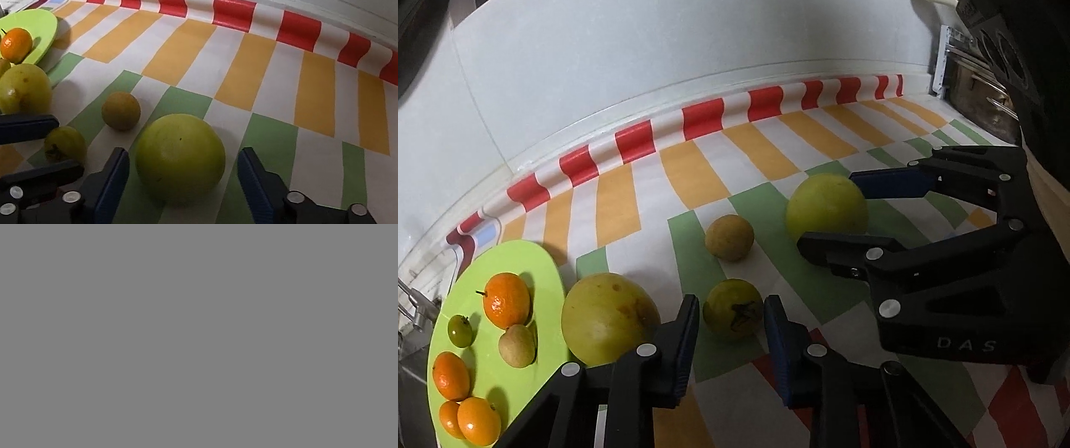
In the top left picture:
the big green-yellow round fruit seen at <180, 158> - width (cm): 4.6
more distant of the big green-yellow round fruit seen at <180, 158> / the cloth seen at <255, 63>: cloth
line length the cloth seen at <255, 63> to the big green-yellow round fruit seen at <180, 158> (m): 0.143
